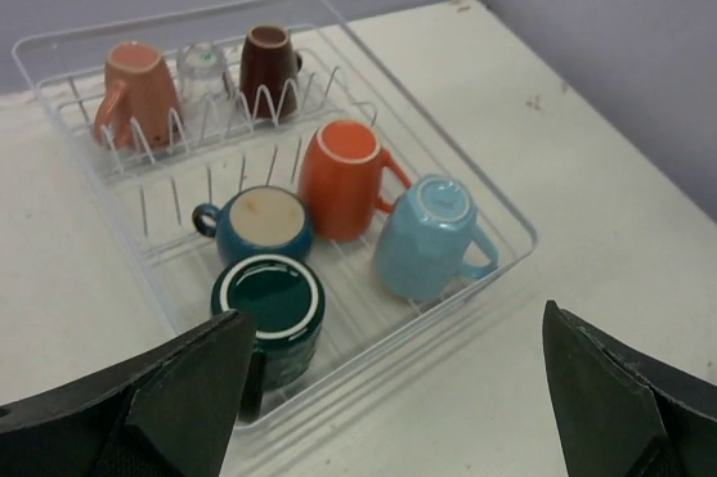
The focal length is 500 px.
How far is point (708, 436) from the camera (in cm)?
6.3
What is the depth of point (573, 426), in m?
0.119
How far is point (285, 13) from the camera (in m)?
0.710
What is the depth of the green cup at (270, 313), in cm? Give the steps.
True span ≈ 10.3 cm
Opposite edges: (255, 256), (289, 381)
Span in pixels = √((289 - 255)² + (381 - 256)²) = 130 px
Depth = focal length · true span / span in pixels = 500 · 10.3 / 130 = 39.6 cm
